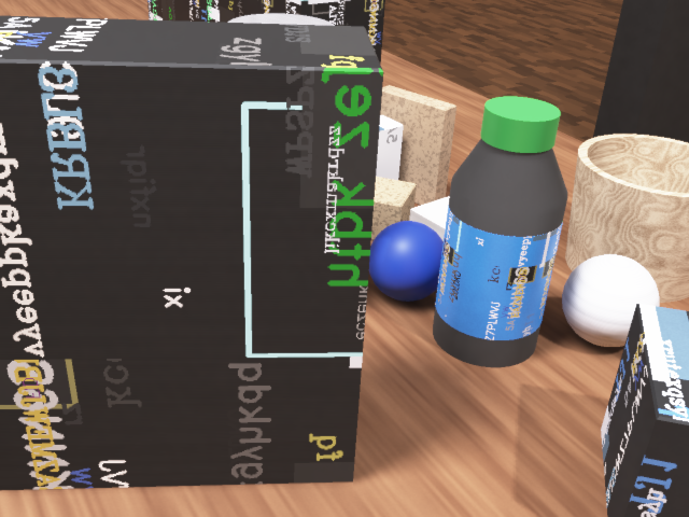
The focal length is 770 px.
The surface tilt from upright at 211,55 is 90°.
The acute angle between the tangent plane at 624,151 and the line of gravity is 5°.
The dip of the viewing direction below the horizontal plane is 30°.
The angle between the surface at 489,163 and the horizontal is 63°.
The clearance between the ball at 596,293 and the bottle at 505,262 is 1 centimetre.
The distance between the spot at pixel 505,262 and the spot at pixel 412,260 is 6 centimetres.
